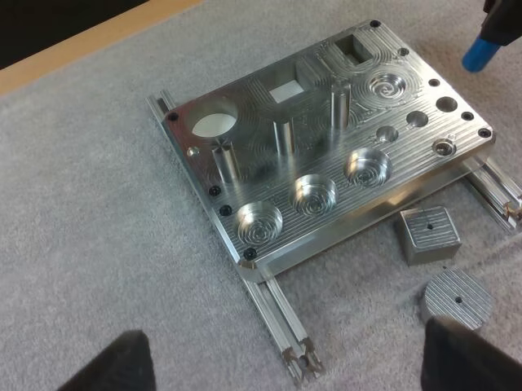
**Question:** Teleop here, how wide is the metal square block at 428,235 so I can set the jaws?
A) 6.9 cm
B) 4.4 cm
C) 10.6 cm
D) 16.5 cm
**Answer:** B

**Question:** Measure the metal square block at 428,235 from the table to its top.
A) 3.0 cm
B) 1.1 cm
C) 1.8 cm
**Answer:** A

